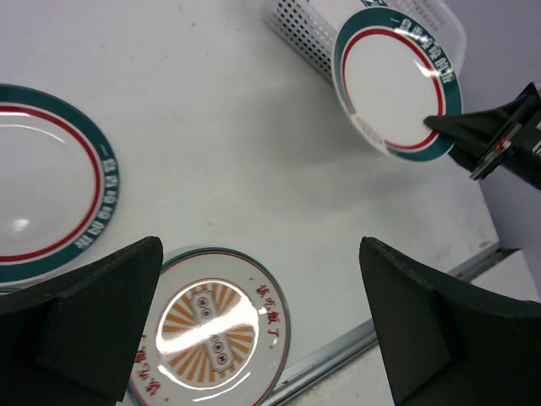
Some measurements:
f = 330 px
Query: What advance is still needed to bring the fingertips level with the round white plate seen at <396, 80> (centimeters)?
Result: About 29.7 centimeters.
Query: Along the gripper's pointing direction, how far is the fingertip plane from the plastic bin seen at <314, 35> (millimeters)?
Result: That'd be 397 millimeters.
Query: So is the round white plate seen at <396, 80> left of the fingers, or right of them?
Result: I'm going with right.
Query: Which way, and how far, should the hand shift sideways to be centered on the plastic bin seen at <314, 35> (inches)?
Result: About 2.6 inches right.
